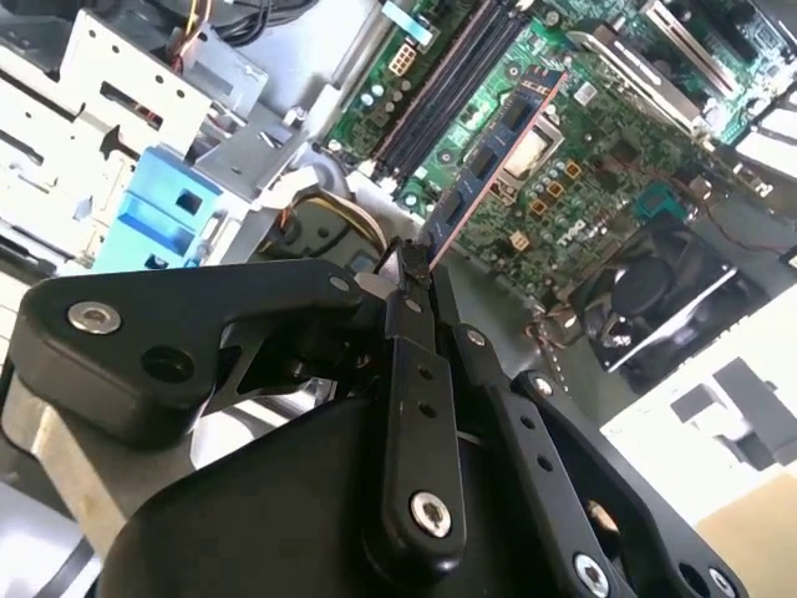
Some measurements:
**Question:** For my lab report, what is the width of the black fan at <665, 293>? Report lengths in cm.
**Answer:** 9.0 centimetres

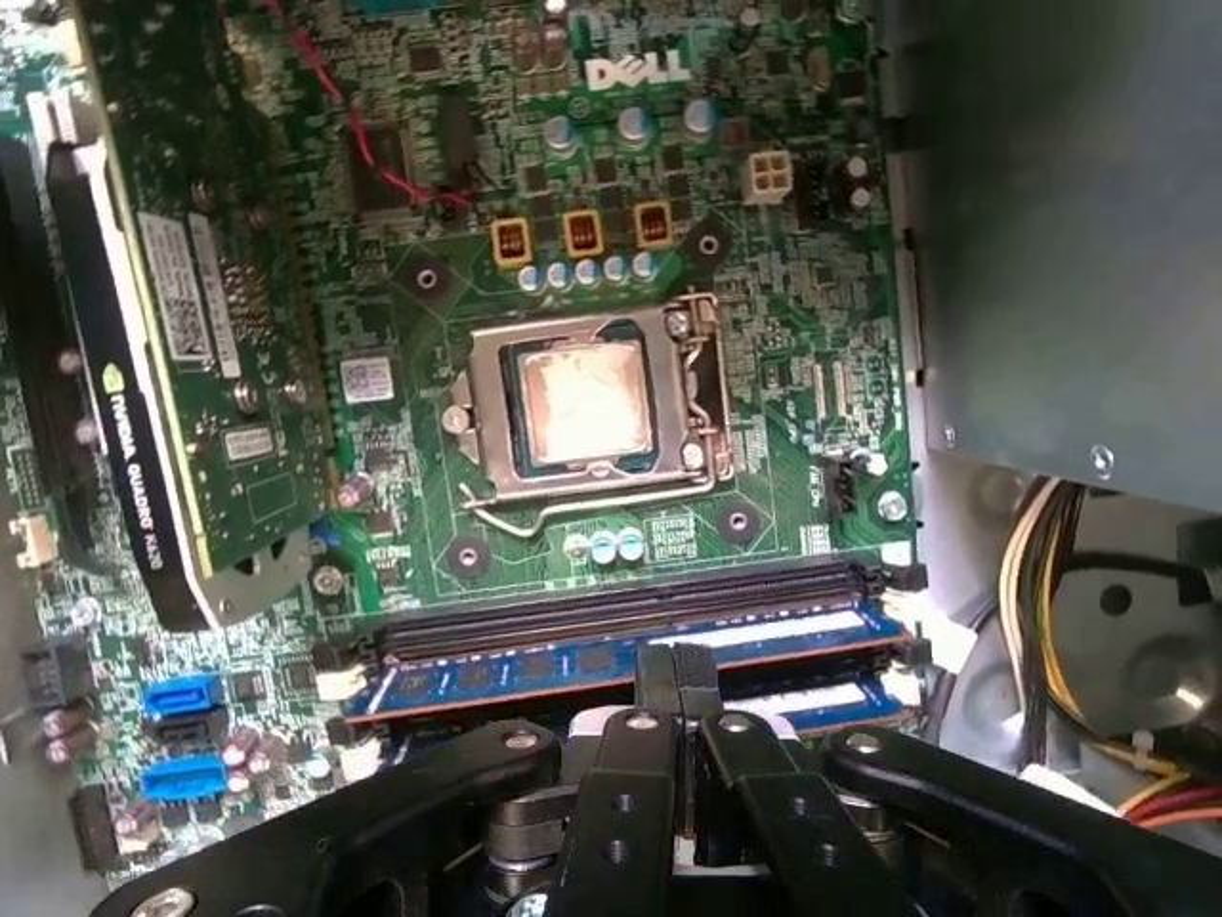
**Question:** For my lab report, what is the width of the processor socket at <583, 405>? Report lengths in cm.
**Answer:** 4.6 centimetres

